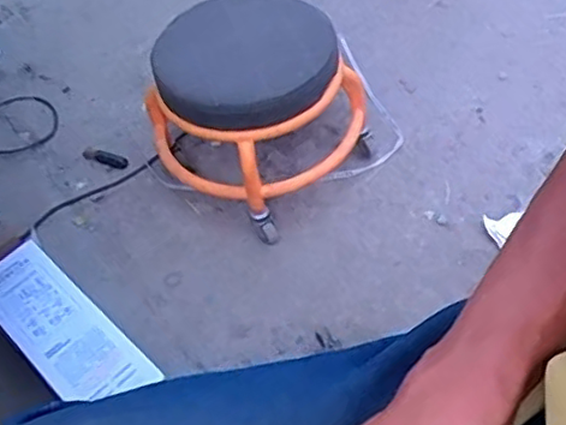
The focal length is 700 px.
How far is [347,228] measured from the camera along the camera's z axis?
1.065 m

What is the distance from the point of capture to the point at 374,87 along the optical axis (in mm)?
1226

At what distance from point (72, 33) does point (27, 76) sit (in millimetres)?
135

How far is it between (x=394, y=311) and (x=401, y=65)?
0.496 meters

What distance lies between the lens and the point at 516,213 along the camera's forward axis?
3.373ft

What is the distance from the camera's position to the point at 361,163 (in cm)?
112.1

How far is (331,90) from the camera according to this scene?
973 millimetres

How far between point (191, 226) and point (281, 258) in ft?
0.491

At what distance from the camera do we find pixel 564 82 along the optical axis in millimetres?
1175

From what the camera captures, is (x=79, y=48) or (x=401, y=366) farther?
(x=79, y=48)

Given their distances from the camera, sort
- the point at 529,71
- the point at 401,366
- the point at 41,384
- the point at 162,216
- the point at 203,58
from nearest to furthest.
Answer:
1. the point at 401,366
2. the point at 41,384
3. the point at 203,58
4. the point at 162,216
5. the point at 529,71

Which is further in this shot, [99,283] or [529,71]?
[529,71]

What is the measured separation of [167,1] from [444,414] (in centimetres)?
123.3

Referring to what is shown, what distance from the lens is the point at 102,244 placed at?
3.411 ft

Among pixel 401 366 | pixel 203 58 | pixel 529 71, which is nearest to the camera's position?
pixel 401 366

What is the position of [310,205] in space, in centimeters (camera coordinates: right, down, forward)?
(4.3, -1.0, 108.5)

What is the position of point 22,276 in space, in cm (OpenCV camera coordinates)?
(-35.2, 8.6, 97.2)

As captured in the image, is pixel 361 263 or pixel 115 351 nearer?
pixel 115 351

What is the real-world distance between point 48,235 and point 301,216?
1.209ft

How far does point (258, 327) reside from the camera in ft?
3.149

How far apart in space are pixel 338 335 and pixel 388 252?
0.156 meters

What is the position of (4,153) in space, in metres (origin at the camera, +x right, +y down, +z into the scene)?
(-0.452, -0.097, 1.159)

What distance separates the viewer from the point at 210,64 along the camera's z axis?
0.970m
